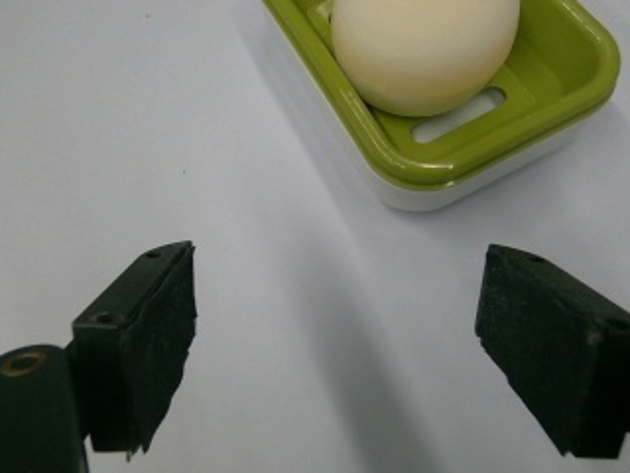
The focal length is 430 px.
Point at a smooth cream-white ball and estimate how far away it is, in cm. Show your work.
Location: (422, 50)
Edge pixels: (337, 58), (504, 58)
Span in pixels = 504 - 337 = 167 px
Real span ≈ 5.8 cm
Depth = focal length * real span / span in pixels = 430 * 5.8 / 167 = 14.9 cm
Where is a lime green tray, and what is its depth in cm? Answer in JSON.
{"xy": [554, 81], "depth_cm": 16.4}
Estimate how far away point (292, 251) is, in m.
0.171
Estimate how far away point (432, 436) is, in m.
0.144
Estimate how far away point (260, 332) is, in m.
0.162
